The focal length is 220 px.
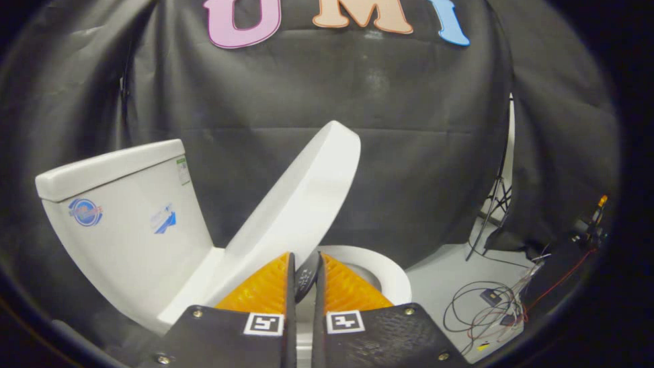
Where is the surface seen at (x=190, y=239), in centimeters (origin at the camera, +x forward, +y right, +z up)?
(43.5, -31.7, -15.8)

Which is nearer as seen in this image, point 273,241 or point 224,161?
point 273,241

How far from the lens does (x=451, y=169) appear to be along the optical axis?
75.4cm

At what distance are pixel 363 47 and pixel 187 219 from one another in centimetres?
80.6

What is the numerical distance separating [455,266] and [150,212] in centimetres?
123.1

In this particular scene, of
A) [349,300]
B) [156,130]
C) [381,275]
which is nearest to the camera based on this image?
[349,300]

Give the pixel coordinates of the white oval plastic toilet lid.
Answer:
(300,204)

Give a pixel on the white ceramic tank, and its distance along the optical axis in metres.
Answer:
(128, 223), 0.242 metres

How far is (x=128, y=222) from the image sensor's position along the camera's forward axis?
0.801ft

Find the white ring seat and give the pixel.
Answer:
(390, 270)

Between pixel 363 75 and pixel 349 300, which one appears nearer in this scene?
pixel 349 300

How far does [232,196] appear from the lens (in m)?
0.80

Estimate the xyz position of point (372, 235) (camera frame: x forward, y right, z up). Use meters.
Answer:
(0.851, 0.185, -0.238)

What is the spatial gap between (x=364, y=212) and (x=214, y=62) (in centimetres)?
86.3

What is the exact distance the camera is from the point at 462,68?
0.62 meters

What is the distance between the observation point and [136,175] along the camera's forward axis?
0.888ft

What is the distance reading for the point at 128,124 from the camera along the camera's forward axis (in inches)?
19.83

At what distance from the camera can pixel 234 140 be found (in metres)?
0.72

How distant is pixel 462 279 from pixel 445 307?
0.707ft

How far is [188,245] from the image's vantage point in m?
0.42
